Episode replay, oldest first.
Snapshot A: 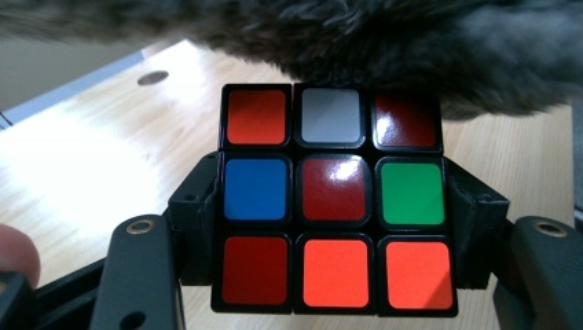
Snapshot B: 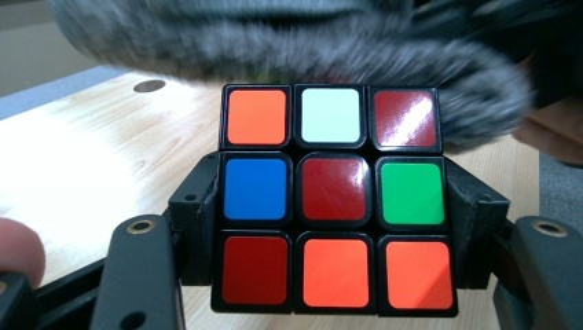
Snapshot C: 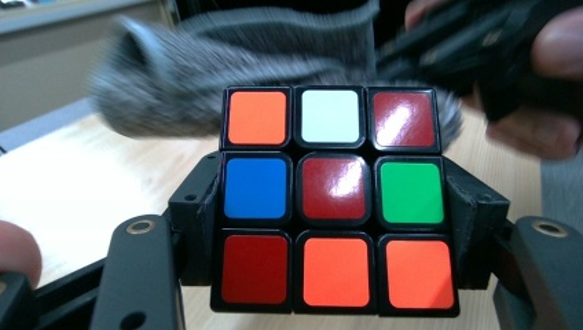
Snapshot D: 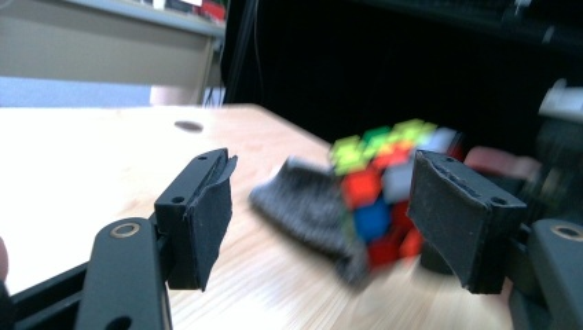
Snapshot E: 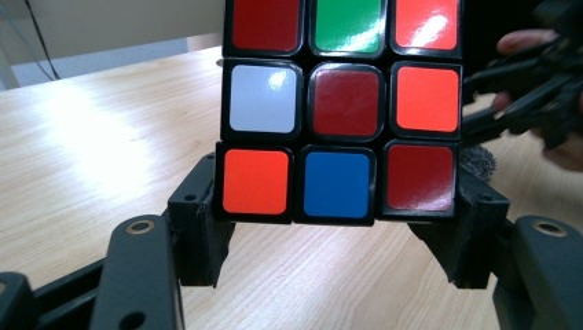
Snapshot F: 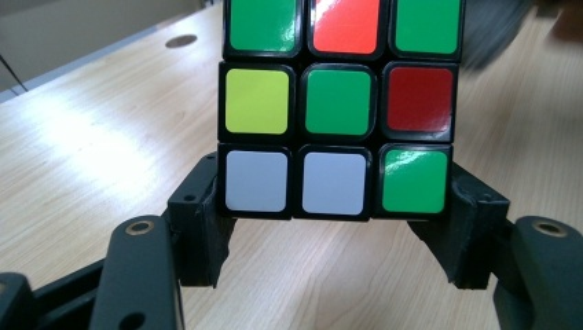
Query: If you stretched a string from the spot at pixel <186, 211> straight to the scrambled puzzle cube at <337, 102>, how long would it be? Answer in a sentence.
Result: Taking depth into account, the spot at pixel <186, 211> and the scrambled puzzle cube at <337, 102> are 0.045 m apart.
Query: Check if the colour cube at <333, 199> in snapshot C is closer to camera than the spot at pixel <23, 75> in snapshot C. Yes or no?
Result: Yes
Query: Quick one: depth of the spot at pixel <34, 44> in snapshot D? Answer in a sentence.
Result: The spot at pixel <34, 44> in snapshot D has a depth from the camera of 1.232 m.
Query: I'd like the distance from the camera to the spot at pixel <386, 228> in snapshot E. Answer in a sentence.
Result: Seen from the camera, the spot at pixel <386, 228> in snapshot E lies at a depth of 0.233 m.
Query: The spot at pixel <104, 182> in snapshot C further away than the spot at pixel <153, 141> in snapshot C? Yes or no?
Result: No
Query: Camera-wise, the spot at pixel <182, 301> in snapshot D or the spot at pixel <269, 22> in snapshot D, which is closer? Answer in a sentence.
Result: When the spot at pixel <182, 301> in snapshot D and the spot at pixel <269, 22> in snapshot D are compared by distance to the camera, the closer is the spot at pixel <182, 301> in snapshot D.
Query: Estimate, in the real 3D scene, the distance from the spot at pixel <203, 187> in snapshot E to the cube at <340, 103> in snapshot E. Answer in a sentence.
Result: A straight line from the spot at pixel <203, 187> in snapshot E to the cube at <340, 103> in snapshot E would be 0.041 m long.
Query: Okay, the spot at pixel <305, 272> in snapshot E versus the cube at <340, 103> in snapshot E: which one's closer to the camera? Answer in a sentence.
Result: From the camera's viewpoint, the closer of the spot at pixel <305, 272> in snapshot E and the cube at <340, 103> in snapshot E is the cube at <340, 103> in snapshot E.
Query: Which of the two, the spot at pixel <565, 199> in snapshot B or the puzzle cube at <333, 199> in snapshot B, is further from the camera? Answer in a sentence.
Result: Of the spot at pixel <565, 199> in snapshot B and the puzzle cube at <333, 199> in snapshot B, the camera is farther from the spot at pixel <565, 199> in snapshot B.
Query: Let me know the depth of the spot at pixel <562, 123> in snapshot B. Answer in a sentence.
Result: The distance from the camera to the spot at pixel <562, 123> in snapshot B is 0.140 m.
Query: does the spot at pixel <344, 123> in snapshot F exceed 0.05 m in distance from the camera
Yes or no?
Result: Yes
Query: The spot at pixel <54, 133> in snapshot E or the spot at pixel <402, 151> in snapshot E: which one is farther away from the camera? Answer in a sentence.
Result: For the spot at pixel <54, 133> in snapshot E versus the spot at pixel <402, 151> in snapshot E, the deeper object is the spot at pixel <54, 133> in snapshot E.
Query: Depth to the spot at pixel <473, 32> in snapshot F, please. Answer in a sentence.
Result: The distance from the camera to the spot at pixel <473, 32> in snapshot F is 0.148 m.
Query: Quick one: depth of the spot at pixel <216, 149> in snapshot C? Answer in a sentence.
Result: The scene depth at the spot at pixel <216, 149> in snapshot C is 0.365 m.
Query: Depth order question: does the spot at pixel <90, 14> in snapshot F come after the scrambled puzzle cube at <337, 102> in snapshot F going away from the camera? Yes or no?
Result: Yes
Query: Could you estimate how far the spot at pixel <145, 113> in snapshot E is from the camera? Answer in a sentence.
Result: Seen from the camera, the spot at pixel <145, 113> in snapshot E lies at a depth of 0.346 m.
